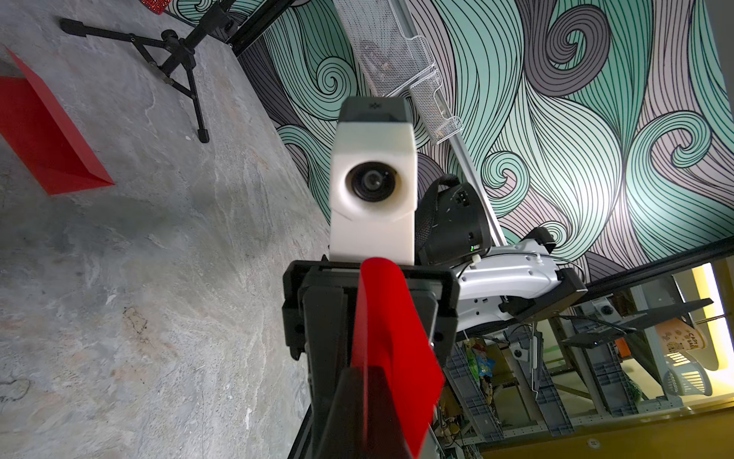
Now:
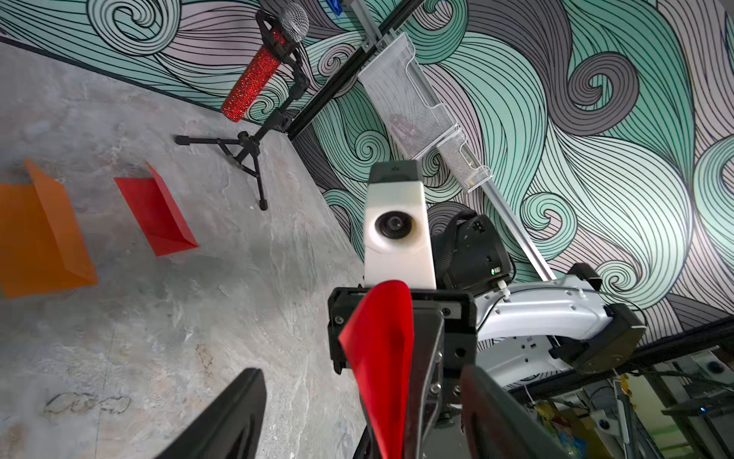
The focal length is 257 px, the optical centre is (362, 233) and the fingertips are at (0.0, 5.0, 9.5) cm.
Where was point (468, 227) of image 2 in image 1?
[451, 198]
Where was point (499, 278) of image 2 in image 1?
[475, 253]
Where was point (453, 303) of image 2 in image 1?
[433, 282]
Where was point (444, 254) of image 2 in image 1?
[422, 227]
